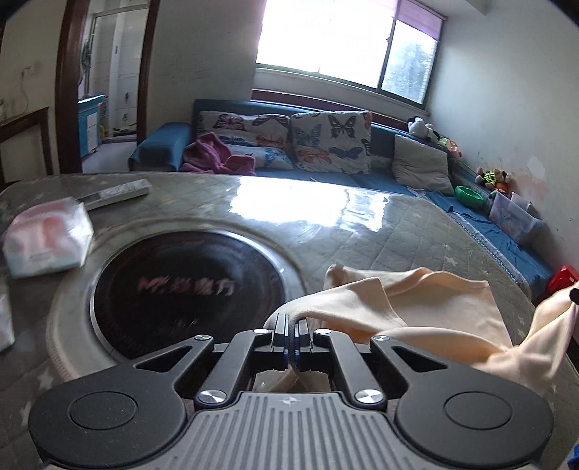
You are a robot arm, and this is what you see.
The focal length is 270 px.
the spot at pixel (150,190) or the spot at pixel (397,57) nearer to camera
spot at pixel (150,190)

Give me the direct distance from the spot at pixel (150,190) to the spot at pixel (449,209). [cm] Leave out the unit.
178.4

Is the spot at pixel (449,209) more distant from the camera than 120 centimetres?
Yes.

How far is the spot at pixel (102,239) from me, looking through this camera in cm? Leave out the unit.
30.8

